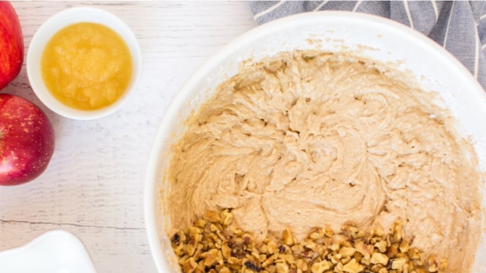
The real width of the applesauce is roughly 6.8 centimetres.
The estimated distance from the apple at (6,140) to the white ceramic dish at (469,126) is 33.9 centimetres.
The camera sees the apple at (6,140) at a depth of 67.2 centimetres.
